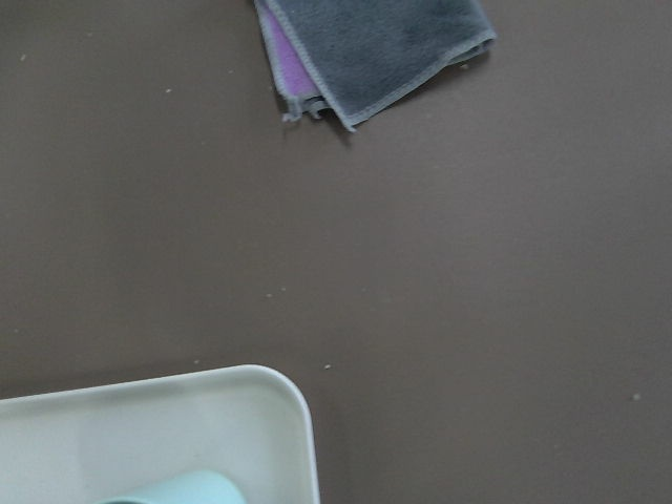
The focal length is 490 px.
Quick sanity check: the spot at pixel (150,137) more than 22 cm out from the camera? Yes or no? Yes
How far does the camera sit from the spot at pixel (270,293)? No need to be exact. 28 cm
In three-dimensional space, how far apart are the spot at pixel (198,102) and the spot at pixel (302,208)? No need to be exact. 10 cm
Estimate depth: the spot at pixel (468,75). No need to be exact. 29 cm
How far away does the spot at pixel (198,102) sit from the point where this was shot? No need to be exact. 31 cm
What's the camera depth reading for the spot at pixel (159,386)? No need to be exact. 28 cm
